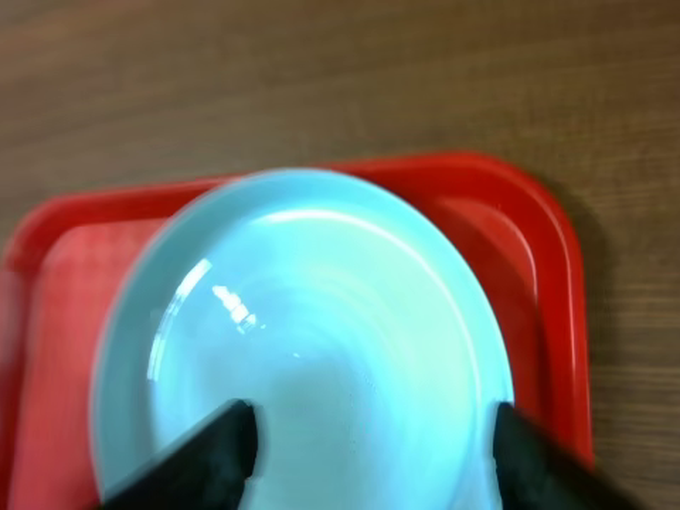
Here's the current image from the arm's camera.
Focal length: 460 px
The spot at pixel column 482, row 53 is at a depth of 19.4 cm.
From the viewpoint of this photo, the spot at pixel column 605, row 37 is 17.4 cm away.
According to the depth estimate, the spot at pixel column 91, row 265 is 26.2 cm from the camera.
